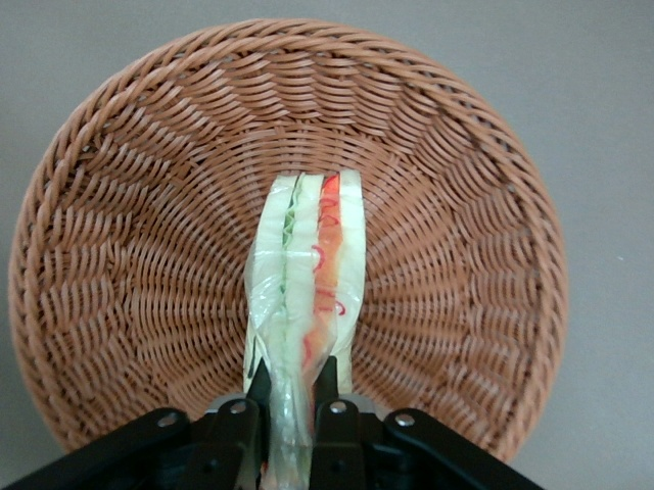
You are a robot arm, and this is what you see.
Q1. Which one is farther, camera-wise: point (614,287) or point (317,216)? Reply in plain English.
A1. Looks like point (614,287).

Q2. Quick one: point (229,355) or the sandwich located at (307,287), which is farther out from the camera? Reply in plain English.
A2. I think point (229,355).

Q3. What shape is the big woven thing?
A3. It is round, like a shallow bowl.

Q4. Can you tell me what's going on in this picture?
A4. A black gripper is holding a plastic-wrapped sandwich over a brown wicker basket.

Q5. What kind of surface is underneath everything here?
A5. It is a plain, smooth grey surface.

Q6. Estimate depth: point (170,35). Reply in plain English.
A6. Its depth is about 241mm.

